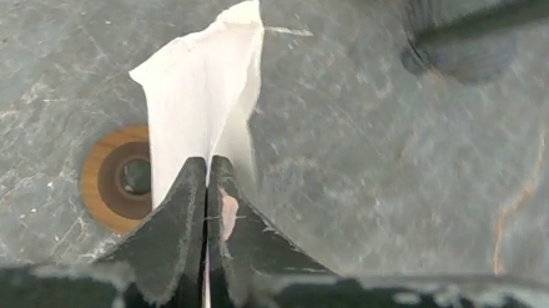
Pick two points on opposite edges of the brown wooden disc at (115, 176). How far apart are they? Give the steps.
Physical size ≈ 8.9 cm
Edges: (113, 131), (118, 232)
Size in pixels = √((118 − 113)² + (232 − 131)²) = 101 px
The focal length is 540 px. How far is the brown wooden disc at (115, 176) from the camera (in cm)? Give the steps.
Depth = focal length × physical size / size in pixels = 540 × 8.9 / 101 = 47.6 cm
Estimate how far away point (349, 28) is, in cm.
56.6
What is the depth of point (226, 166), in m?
0.13
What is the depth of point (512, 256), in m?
0.52
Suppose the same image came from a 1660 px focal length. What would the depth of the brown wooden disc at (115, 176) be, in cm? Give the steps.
Depth = focal length × physical size / size in pixels = 1660 × 8.9 / 101 = 146.3 cm
